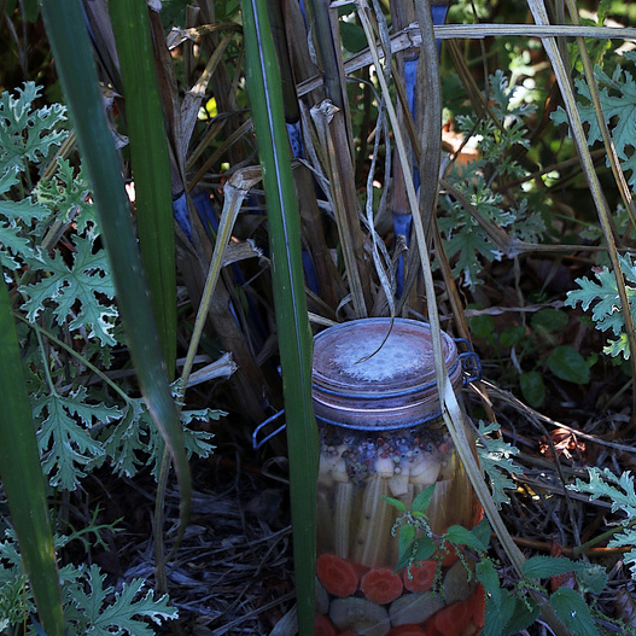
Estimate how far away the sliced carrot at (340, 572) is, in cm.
85.4
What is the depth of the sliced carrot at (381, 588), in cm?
83.8
